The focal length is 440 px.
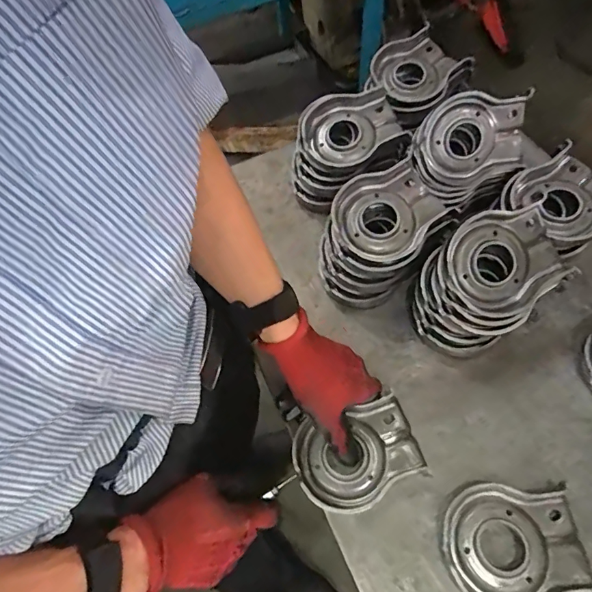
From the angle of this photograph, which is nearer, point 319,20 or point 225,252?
point 225,252

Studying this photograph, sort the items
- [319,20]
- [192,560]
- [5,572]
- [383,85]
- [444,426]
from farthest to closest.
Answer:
[319,20] > [383,85] > [444,426] > [192,560] > [5,572]

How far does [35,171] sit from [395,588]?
1.430 feet

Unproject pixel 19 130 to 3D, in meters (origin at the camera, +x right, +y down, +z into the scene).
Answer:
(-0.138, -0.083, 0.221)

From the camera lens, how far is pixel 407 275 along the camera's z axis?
0.526 m

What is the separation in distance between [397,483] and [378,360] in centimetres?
13.5

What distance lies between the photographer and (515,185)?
19.62 inches

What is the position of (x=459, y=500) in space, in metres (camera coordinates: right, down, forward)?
(0.155, 0.194, 0.419)

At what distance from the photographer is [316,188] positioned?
0.591m

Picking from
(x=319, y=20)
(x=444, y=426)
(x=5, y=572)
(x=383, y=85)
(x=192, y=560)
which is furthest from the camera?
(x=319, y=20)

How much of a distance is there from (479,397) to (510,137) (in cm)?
33.2

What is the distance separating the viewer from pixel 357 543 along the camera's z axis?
16.66 inches

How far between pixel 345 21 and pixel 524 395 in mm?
1572

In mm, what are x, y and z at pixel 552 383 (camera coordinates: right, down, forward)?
(290, 100, 501)

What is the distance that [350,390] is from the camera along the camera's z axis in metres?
0.411

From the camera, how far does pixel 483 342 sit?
1.581 ft

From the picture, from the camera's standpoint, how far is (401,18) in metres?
1.776

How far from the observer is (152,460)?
33.9 cm

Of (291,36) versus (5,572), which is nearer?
(5,572)

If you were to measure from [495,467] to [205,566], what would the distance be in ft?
0.990

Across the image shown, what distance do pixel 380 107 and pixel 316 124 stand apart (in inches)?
3.40

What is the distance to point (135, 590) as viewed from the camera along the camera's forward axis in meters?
0.345

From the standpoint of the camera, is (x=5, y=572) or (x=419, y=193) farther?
(x=419, y=193)
